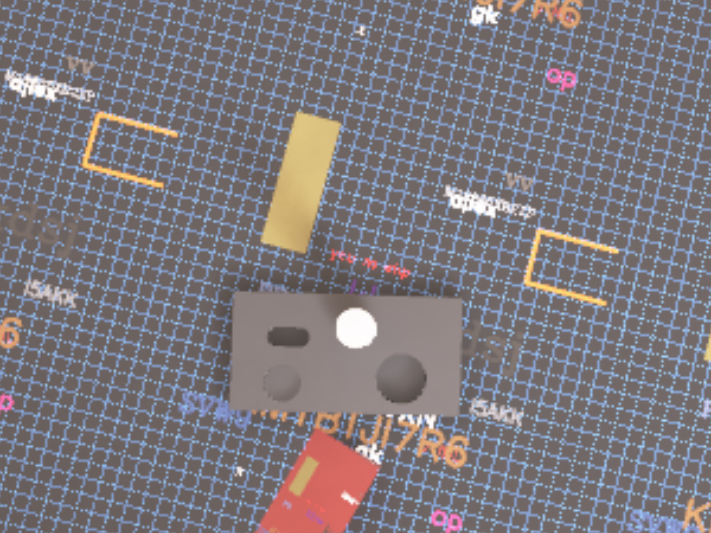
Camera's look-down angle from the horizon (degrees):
86 deg
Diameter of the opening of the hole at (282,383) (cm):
2.3 cm
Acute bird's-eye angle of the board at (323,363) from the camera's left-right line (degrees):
2 deg
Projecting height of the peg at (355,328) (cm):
6.9 cm
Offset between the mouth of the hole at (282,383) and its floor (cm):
0.4 cm
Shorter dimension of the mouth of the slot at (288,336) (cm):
1.2 cm
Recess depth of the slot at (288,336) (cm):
1.1 cm
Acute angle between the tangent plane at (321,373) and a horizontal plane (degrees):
0 deg
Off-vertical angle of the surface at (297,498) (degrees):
64 deg
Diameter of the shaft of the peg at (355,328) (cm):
2.2 cm
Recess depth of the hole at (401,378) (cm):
1.2 cm
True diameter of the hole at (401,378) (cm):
3.2 cm
